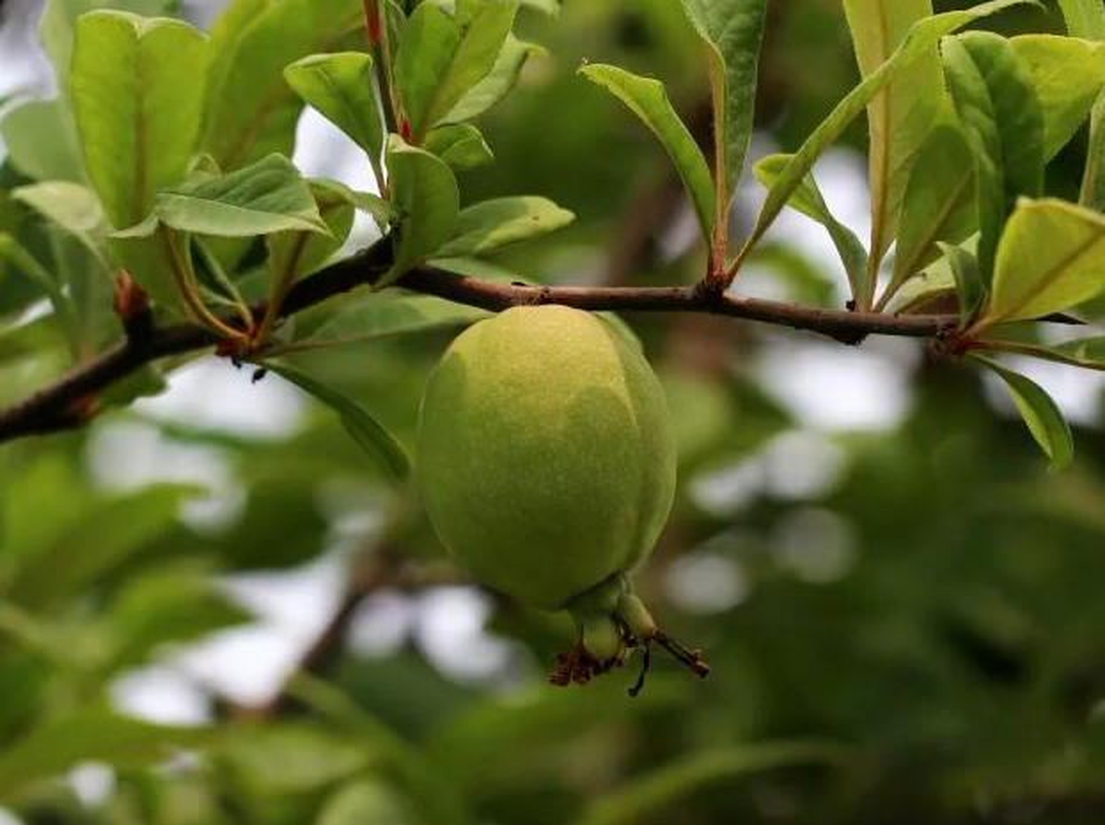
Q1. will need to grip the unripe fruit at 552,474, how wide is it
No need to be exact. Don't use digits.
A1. forty-one millimetres

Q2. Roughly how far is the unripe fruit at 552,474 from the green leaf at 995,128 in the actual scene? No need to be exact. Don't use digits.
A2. ninety millimetres

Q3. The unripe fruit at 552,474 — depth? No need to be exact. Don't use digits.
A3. four hundred seventy-four millimetres

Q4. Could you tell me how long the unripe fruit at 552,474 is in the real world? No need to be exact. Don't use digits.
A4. sixty-six millimetres

